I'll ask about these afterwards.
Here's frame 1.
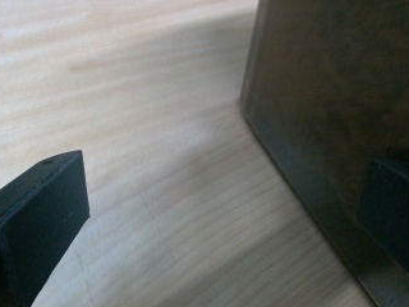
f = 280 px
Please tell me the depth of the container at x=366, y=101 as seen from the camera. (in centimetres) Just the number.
10

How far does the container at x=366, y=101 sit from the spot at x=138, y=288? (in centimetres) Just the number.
12

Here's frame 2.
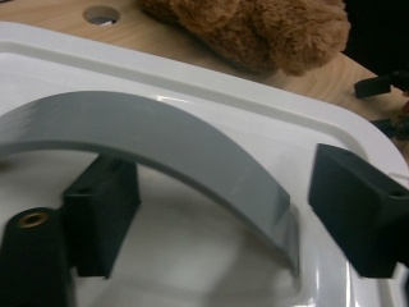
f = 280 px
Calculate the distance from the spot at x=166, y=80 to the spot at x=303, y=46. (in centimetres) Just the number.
17

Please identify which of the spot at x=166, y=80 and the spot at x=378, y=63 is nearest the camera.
spot at x=166, y=80

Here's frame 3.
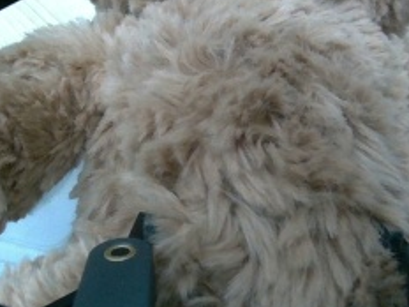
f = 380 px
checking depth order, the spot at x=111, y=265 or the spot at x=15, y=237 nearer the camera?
spot at x=111, y=265

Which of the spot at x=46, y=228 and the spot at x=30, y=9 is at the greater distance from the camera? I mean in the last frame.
spot at x=30, y=9

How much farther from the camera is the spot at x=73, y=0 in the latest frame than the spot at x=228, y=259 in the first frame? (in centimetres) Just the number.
30

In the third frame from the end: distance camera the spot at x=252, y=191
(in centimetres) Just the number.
15

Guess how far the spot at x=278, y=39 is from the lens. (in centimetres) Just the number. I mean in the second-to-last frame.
30

